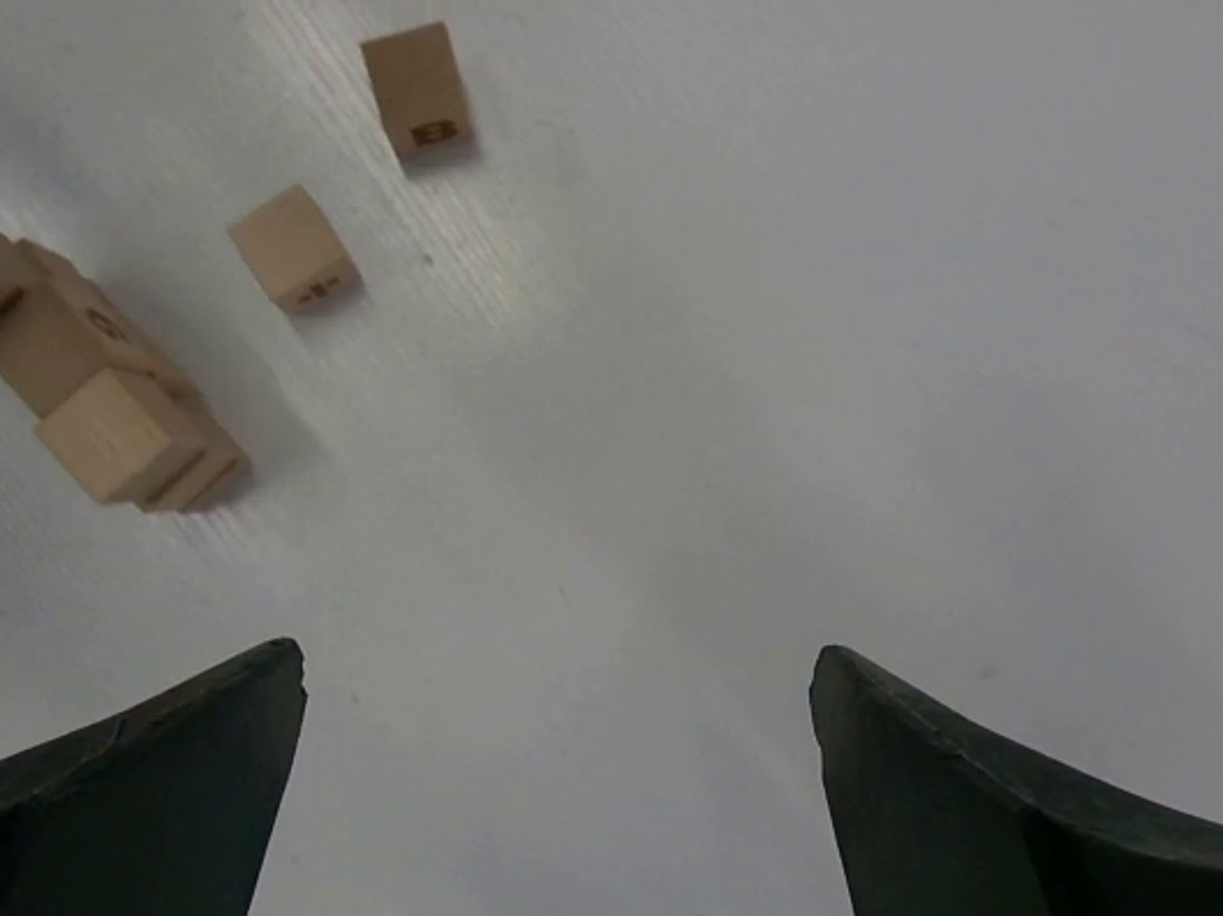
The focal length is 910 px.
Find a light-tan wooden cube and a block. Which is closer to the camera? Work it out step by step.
Light-tan wooden cube: at (47, 345), depth ≈ 26.3 cm
Block: at (412, 63), depth ≈ 30.3 cm
Comparison: 26.3 < 30.3
Closer to the camera: light-tan wooden cube
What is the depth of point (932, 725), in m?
0.107
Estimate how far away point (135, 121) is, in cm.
32.8
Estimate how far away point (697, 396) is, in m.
0.347
